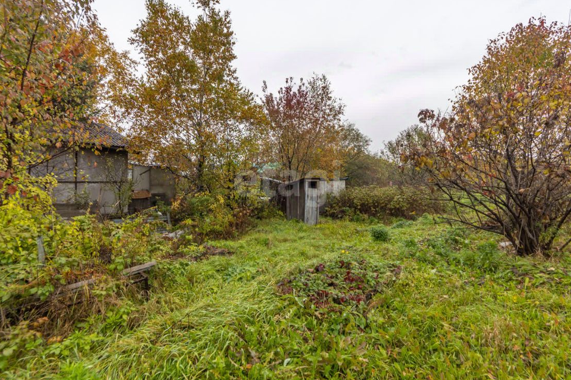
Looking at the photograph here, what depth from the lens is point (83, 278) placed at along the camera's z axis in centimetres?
237

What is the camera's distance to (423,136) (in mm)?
3905

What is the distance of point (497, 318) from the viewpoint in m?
2.09

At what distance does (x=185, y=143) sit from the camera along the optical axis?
7.16 m

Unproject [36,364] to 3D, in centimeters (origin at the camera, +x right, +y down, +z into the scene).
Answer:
(-179, 126, 169)

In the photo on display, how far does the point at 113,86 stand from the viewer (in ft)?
23.1

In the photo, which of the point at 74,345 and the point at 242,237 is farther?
the point at 242,237

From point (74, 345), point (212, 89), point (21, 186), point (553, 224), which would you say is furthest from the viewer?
point (212, 89)

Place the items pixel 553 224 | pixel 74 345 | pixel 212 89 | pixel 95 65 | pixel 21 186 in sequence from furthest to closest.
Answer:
pixel 212 89 → pixel 95 65 → pixel 553 224 → pixel 21 186 → pixel 74 345

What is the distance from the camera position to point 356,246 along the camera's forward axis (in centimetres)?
472

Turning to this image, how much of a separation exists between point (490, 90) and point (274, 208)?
24.6 feet

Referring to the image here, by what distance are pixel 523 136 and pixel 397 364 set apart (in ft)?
11.6

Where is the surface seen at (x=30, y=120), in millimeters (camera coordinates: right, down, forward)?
(-2844, -785, 2530)

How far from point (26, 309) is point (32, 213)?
1009 millimetres

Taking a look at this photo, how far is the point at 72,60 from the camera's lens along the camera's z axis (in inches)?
117

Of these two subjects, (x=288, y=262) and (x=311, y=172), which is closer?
(x=288, y=262)

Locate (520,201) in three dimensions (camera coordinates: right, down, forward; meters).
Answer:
(3.44, 0.15, 3.25)

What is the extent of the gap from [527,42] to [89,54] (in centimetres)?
1117

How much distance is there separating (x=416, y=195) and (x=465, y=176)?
5206 millimetres

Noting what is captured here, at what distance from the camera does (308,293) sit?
8.76ft

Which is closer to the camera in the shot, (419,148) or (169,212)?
(419,148)

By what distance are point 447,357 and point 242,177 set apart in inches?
262

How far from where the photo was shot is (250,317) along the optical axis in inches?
89.5
